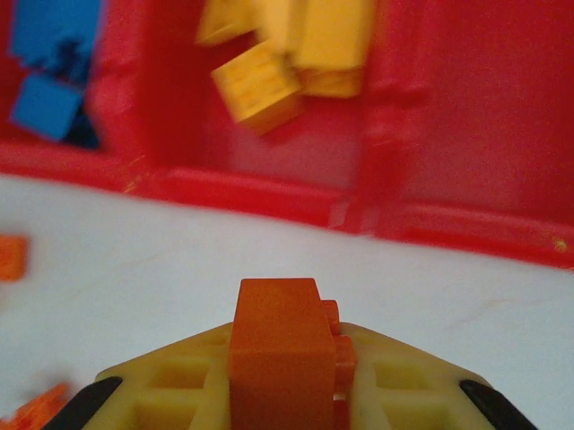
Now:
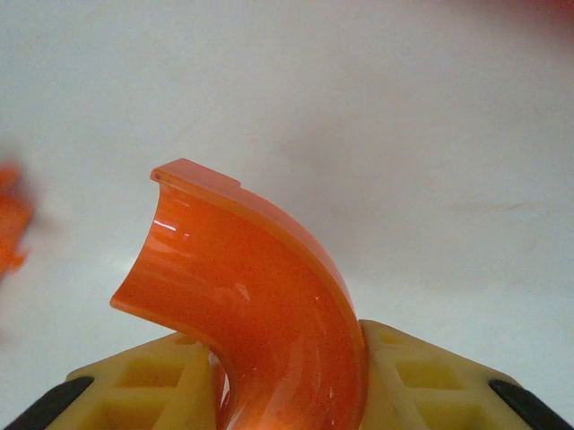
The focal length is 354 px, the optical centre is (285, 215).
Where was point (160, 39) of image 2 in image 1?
[142, 283]
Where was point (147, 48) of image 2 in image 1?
[136, 289]
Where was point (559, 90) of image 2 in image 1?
[403, 270]
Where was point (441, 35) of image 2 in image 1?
[314, 249]
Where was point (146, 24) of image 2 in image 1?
[133, 275]
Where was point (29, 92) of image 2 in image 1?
[71, 327]
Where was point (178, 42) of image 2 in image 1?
[153, 282]
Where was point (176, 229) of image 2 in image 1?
out of view
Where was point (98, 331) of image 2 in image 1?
out of view
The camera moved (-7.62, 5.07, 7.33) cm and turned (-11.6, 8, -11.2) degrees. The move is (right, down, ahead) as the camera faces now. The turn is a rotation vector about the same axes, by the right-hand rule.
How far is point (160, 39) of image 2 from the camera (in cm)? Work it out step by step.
Match in image 1: (142, 283)
Lens distortion: small
Corrected for the turn = (142, 283) rotated by (11.6, -8, 11.2) degrees = (78, 177)
Disparity in y = 177 - 39 = 138 px
Pixels from centre = 177 - 215 = -38 px
Depth = (focal length * move down - pixels from centre * move ahead) / disparity = (354 * 5.07 - (-38) * 7.33) / 138 = (1794.78 - (-278.54)) / 138 = 2073.32 / 138 = 15.0 cm
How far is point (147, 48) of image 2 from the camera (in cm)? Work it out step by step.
Match in image 1: (136, 289)
Lens distortion: small
Corrected for the turn = (136, 289) rotated by (11.6, -8, 11.2) degrees = (71, 182)
Disparity in y = 182 - 48 = 134 px
Pixels from centre = 182 - 215 = -33 px
Depth = (focal length * move down - pixels from centre * move ahead) / disparity = (354 * 5.07 - (-33) * 7.33) / 134 = (1794.78 - (-241.89)) / 134 = 2036.67 / 134 = 15.2 cm
